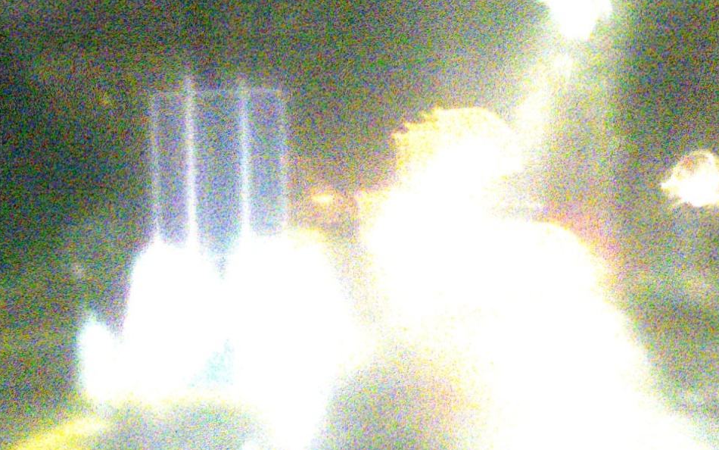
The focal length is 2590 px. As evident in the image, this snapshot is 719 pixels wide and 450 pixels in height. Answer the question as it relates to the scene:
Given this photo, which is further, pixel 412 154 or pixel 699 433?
pixel 412 154

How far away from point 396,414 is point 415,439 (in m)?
0.31

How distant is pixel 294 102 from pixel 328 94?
38 cm

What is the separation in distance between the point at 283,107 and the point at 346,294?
1915 millimetres

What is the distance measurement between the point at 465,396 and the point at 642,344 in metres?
6.09

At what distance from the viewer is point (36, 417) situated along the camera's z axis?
83.1 feet

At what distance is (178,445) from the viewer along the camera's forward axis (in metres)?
25.3

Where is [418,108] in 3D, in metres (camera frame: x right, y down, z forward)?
(0.57, -1.12, 25.03)

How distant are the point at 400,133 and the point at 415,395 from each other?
99.2 inches

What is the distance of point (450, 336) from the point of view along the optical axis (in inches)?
986

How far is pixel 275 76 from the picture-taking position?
83.3ft

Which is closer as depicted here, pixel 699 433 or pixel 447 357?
pixel 699 433

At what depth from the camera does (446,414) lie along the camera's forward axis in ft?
81.8

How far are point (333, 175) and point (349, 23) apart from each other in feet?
4.85

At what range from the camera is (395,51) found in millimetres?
25121

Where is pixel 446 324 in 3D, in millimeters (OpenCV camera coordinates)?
(847, 955, 25039)

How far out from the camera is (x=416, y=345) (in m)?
24.9

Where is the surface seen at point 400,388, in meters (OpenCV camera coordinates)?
(0.40, 1.57, 25.13)

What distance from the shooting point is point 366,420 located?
2497 centimetres

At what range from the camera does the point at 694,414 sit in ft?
62.0
